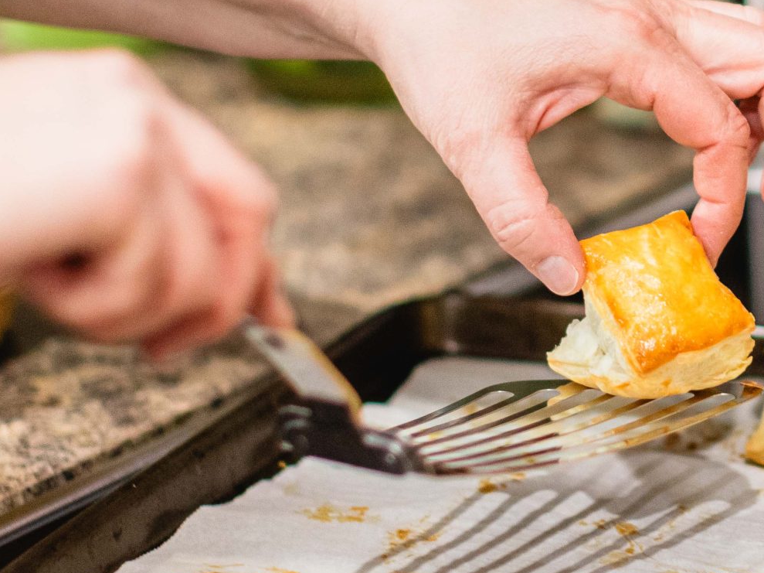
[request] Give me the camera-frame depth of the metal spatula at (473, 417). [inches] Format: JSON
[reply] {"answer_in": 29.6}
